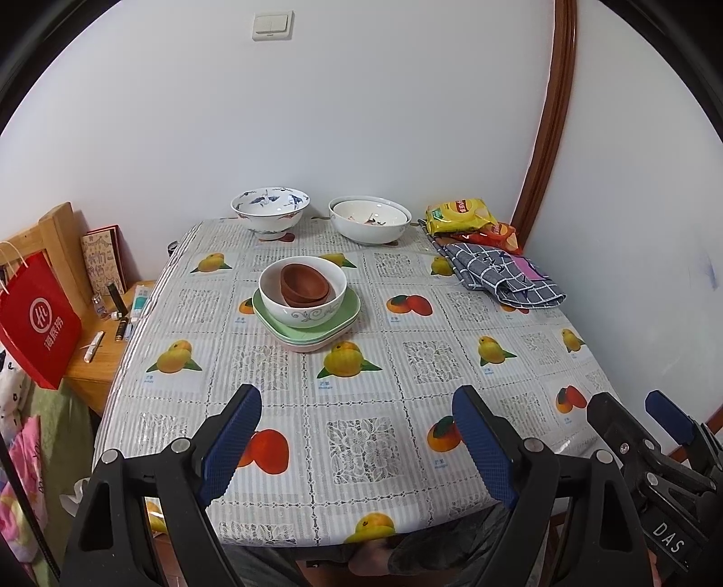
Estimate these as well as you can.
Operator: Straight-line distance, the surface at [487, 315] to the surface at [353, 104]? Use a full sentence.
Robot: The estimated distance from the surface at [353, 104] to the surface at [487, 315] is 22.2 inches.
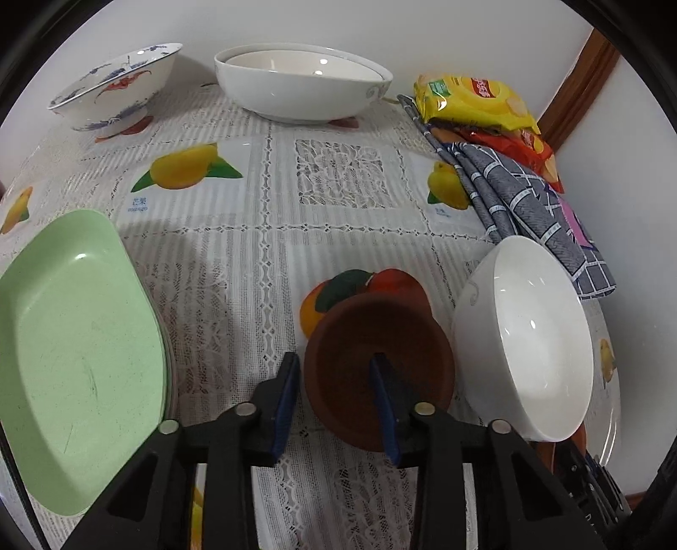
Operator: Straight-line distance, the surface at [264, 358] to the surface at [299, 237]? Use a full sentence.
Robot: The estimated distance from the surface at [299, 237] to the surface at [264, 358] is 3.0 inches.
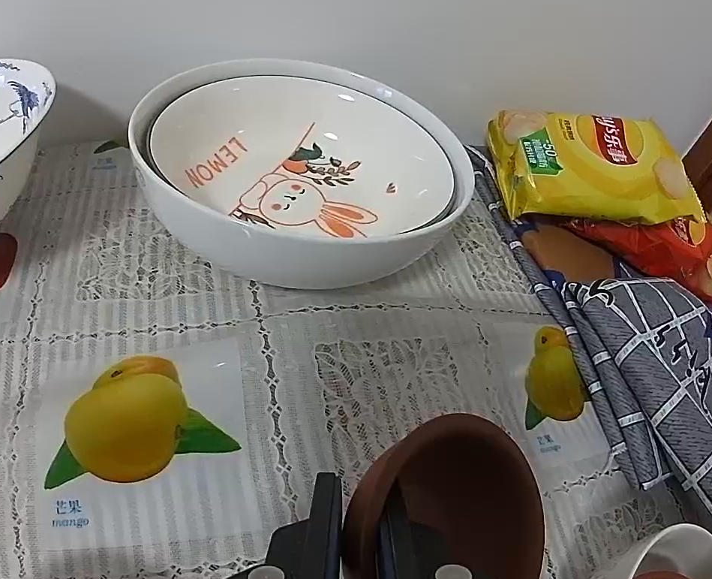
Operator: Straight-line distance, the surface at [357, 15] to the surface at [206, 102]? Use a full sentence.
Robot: The estimated distance from the surface at [206, 102] to the surface at [357, 15] is 5.0 inches.
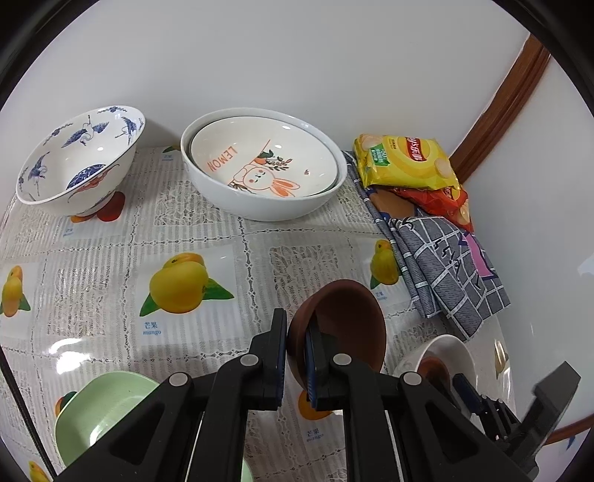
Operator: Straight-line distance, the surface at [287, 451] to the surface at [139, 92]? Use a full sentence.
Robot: The estimated distance from the surface at [139, 92] to the surface at [287, 451] is 17.3 inches.
